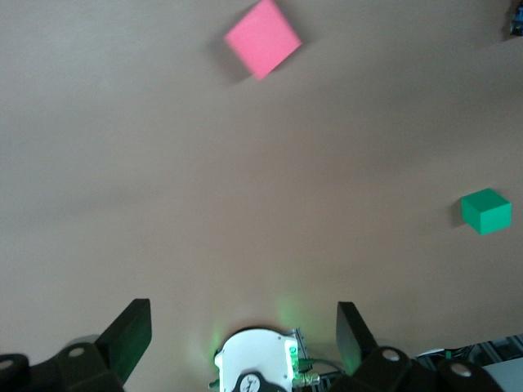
Which way and how far, on each of its three axes, should the hand travel to reach the pink cube? Use centimetres.
right: 0.9, up: 22.0 and forward: 19.7
